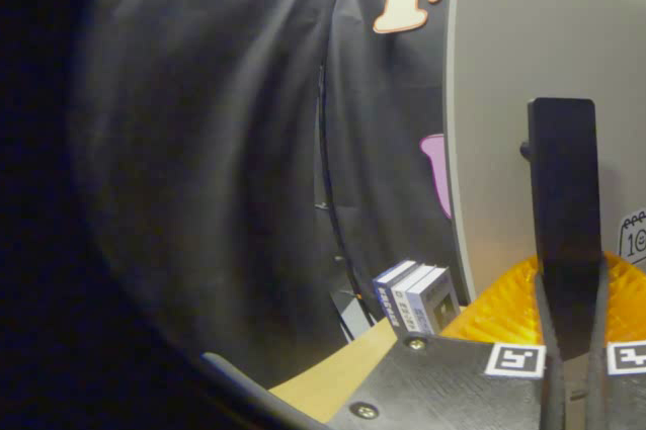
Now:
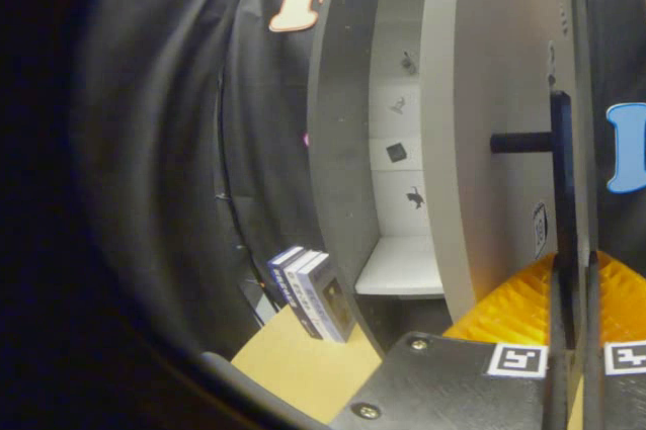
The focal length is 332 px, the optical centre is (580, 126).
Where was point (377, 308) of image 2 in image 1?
hidden
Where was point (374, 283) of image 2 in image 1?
hidden
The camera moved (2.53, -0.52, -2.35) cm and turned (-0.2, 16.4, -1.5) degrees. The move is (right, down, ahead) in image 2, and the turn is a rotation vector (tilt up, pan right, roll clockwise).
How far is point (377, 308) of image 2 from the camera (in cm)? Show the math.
Match in image 1: hidden, so can't triangulate
Depth by eye ≈ 39.5 cm
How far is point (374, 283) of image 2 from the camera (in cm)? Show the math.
Match in image 1: hidden, so can't triangulate
Depth by eye ≈ 35.6 cm
